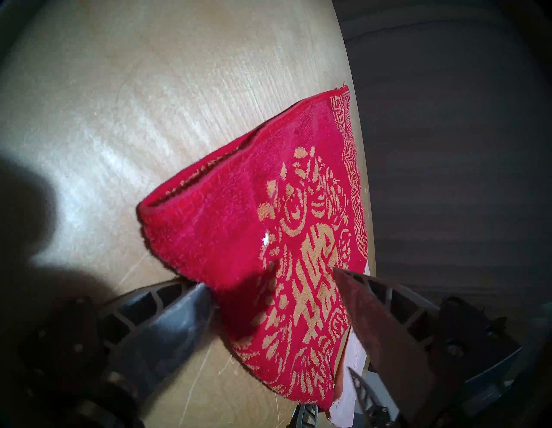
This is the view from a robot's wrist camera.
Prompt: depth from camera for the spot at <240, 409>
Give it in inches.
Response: 5.1

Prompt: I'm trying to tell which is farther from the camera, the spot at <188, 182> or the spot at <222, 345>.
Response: spot at <222, 345>

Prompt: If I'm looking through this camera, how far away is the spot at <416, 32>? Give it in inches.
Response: 24.2

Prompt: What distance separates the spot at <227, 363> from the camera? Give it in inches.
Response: 4.8

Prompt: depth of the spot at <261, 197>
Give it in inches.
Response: 5.0

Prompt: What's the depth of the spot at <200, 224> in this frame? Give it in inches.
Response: 3.6

